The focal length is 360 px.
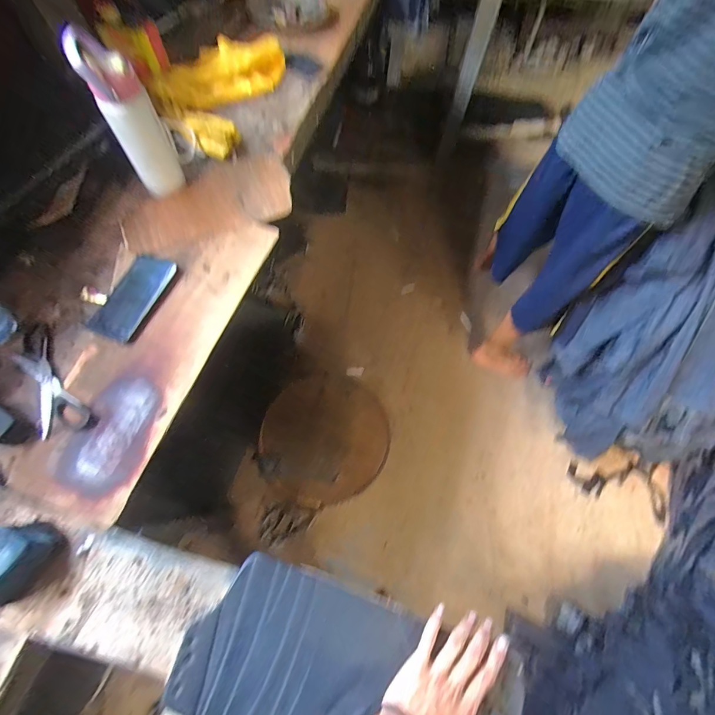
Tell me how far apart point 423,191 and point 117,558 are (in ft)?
5.607

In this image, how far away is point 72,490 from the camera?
1.631 feet

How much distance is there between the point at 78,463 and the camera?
507 mm

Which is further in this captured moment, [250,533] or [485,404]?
[485,404]

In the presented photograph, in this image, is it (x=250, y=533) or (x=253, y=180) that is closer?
(x=253, y=180)

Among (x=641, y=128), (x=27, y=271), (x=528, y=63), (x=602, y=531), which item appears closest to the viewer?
(x=27, y=271)

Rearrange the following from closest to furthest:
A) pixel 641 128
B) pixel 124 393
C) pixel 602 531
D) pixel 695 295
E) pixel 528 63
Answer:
pixel 124 393 < pixel 641 128 < pixel 695 295 < pixel 602 531 < pixel 528 63

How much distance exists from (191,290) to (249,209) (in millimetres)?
200

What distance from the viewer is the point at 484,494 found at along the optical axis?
1282mm

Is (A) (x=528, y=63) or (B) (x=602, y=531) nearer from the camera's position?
(B) (x=602, y=531)

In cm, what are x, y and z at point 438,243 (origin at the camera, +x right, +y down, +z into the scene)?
(36.4, -51.5, 163.5)

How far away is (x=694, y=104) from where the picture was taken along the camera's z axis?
2.141 ft

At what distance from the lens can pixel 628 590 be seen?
1152 mm

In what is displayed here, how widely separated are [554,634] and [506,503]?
387 millimetres

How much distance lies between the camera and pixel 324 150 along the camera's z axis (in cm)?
165.2

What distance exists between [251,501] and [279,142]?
1030 millimetres

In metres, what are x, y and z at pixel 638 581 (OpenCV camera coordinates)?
(0.938, 0.746, 1.211)

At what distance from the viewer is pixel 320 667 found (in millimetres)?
438

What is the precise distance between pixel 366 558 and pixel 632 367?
976 millimetres

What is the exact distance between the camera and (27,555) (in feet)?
1.326

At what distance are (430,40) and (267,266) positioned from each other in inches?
55.87

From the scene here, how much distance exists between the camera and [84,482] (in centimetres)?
49.3

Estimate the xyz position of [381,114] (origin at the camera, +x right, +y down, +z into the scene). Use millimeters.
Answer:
(130, -1323, 1977)
